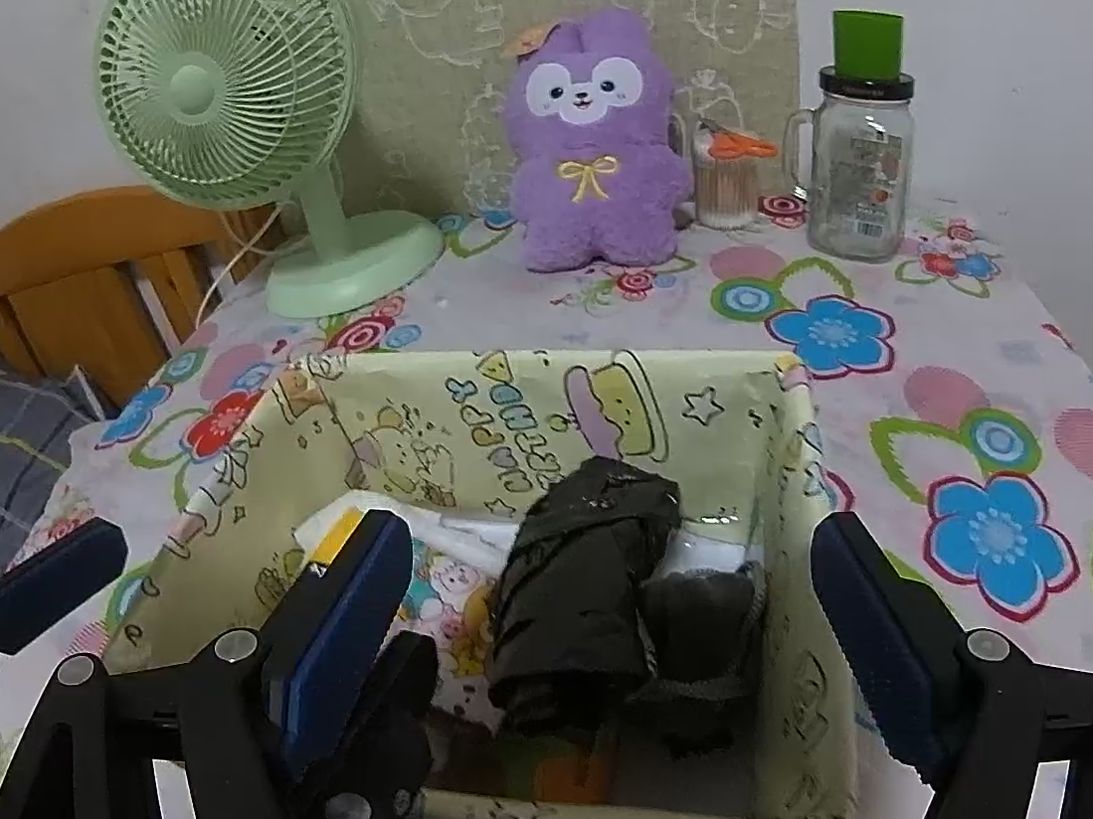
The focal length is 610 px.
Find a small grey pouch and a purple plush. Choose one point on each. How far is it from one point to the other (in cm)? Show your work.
Small grey pouch: at (700, 617), depth ≈ 16.2 cm
Purple plush: at (590, 153), depth ≈ 42.7 cm
Difference in the image plane ≈ 22.5 cm
Depth difference = 42.7 − 16.2 = 26.5 cm
Distance = √(difference in the image plane² + depth difference²) = √(22.5² + 26.5²) = 34.8 cm
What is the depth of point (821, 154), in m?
0.411
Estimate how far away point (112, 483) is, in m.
0.309
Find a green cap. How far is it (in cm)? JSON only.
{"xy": [868, 45], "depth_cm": 35.0}
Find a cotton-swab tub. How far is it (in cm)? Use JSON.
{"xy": [725, 185], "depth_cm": 47.4}
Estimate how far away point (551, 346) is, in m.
0.386
